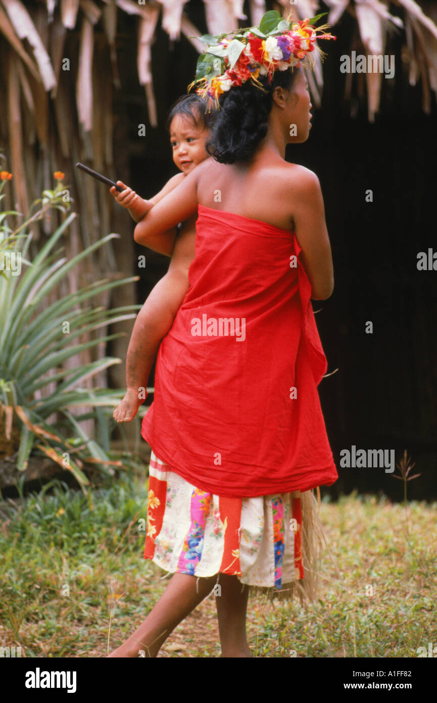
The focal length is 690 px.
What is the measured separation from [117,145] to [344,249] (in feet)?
6.45

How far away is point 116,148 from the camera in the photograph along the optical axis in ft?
14.7

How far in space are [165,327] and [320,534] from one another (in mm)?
875

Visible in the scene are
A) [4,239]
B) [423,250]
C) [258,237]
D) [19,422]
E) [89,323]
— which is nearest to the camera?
[258,237]

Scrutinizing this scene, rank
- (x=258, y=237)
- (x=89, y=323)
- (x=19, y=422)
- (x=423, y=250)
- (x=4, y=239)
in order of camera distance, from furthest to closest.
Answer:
1. (x=423, y=250)
2. (x=89, y=323)
3. (x=19, y=422)
4. (x=4, y=239)
5. (x=258, y=237)

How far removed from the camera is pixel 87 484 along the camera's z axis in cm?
349

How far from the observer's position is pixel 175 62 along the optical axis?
517cm

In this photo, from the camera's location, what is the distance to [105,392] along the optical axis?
12.8 ft

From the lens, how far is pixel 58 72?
377cm

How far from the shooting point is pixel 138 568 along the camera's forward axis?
10.1 ft

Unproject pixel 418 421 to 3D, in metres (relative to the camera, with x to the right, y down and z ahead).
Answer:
(1.54, 0.54, 5.29)

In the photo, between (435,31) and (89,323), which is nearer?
(435,31)

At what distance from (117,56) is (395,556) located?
3390 mm

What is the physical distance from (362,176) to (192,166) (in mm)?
3512

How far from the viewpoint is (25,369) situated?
3627mm

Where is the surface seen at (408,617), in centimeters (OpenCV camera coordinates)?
(69, 96, 248)

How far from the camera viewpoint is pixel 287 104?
1.89m

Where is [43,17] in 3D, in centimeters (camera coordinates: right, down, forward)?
(-95, -181, 373)

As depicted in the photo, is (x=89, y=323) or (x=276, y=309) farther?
(x=89, y=323)

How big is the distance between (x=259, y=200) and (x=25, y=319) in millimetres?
2073

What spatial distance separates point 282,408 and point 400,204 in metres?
3.73

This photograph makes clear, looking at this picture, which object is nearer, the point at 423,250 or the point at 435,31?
the point at 435,31

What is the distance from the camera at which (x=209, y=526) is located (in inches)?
74.9
